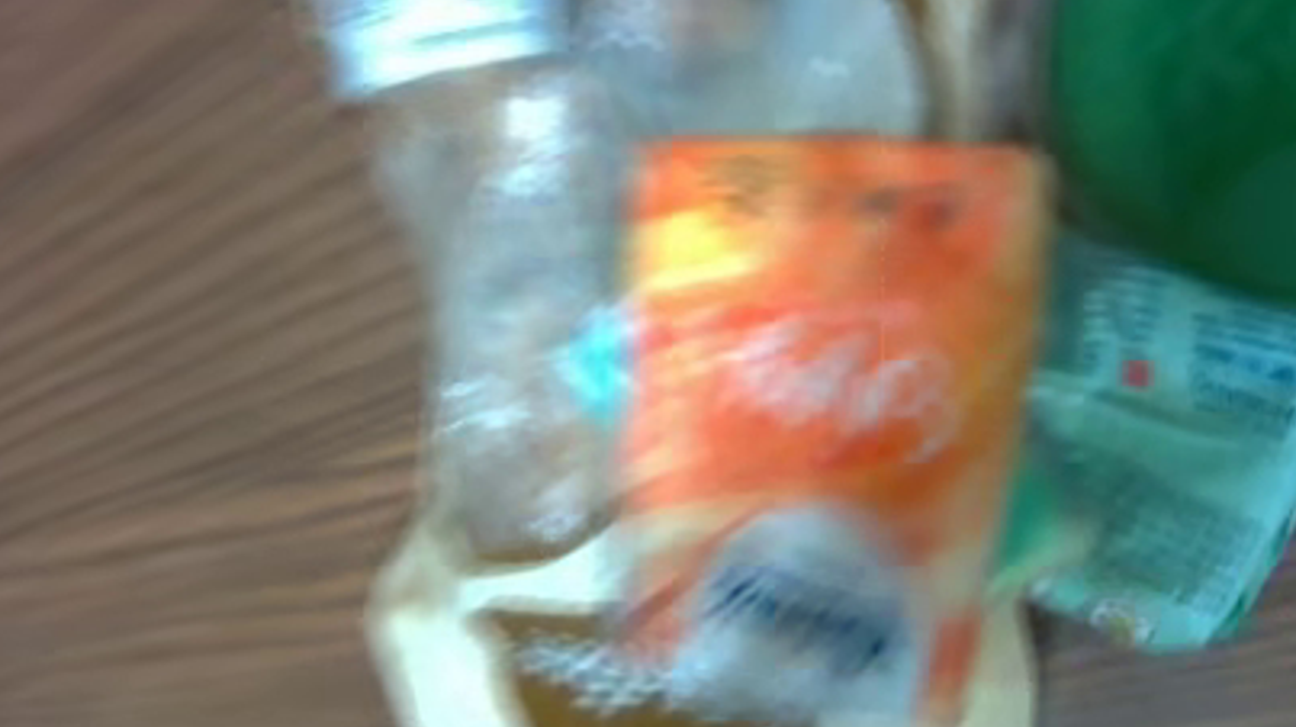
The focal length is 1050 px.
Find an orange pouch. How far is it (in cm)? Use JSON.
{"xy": [840, 252], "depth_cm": 13.0}
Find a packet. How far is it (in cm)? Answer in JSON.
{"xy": [1197, 387], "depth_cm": 17.5}
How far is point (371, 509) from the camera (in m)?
0.27
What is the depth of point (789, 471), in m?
0.14
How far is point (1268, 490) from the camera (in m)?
0.17
